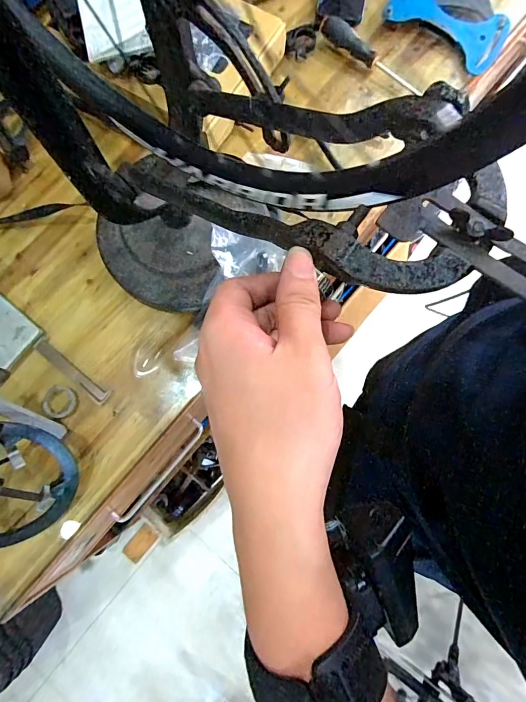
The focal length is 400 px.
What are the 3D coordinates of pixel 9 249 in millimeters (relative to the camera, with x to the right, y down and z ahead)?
(-392, -157, 613)

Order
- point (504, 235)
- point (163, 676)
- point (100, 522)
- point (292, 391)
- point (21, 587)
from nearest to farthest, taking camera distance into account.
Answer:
point (292, 391)
point (504, 235)
point (21, 587)
point (100, 522)
point (163, 676)

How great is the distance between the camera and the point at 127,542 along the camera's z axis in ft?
4.27

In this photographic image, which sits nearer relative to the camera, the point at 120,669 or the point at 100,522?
the point at 100,522

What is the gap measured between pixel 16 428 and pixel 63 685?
1274 millimetres

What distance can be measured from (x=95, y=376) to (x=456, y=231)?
0.51m

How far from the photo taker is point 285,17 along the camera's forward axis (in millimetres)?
688

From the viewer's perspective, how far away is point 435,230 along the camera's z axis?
0.22 meters

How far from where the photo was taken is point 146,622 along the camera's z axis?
1.28m

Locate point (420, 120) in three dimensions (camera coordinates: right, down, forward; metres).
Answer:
(0.092, -0.134, 0.229)

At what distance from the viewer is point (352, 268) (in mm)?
214

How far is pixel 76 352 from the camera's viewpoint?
0.58 m

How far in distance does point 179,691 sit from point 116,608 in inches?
12.31

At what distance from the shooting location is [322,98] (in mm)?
631

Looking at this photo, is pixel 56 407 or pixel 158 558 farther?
pixel 158 558

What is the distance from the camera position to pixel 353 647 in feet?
0.53

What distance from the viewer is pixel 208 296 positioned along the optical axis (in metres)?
0.55

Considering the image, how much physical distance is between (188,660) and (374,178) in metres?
1.53

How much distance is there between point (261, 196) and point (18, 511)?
0.54 m

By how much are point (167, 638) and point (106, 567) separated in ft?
0.98

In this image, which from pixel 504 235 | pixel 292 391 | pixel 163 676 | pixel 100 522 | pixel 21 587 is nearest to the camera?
pixel 292 391

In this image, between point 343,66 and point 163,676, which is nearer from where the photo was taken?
point 343,66

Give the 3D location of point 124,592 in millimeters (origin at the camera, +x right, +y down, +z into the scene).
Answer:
(-452, 789, 1294)
